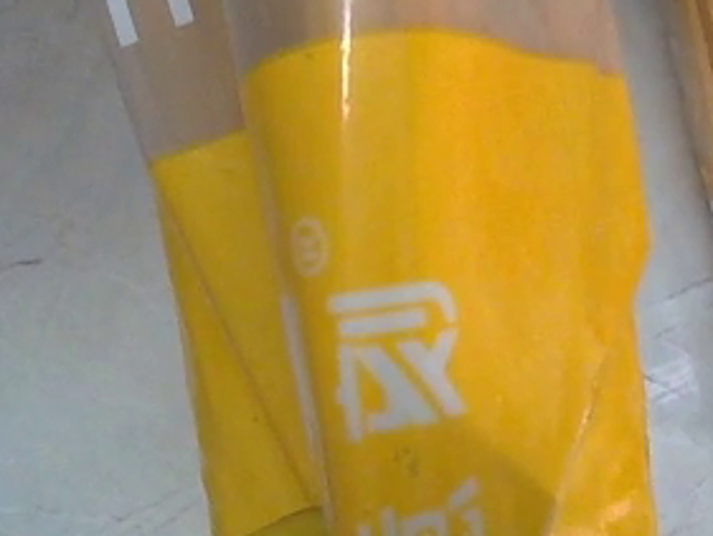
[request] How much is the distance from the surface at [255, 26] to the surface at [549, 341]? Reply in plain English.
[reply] ~1.3 in
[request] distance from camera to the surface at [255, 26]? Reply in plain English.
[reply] About 2.9 in from the camera.
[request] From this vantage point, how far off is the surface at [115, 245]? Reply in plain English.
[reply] Maybe 7.9 in.
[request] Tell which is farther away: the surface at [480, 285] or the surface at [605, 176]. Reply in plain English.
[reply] The surface at [605, 176], I'd say.
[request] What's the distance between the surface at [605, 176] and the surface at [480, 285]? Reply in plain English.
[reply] It's about 1.1 in.
